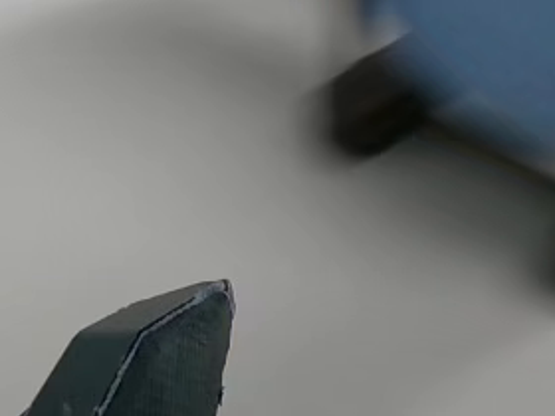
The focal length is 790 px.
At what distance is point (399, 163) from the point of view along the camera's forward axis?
0.861ft

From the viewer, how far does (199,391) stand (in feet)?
0.302

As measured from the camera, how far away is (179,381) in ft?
0.280

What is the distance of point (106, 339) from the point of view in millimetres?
78

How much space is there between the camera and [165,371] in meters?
0.082

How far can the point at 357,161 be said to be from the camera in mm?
263
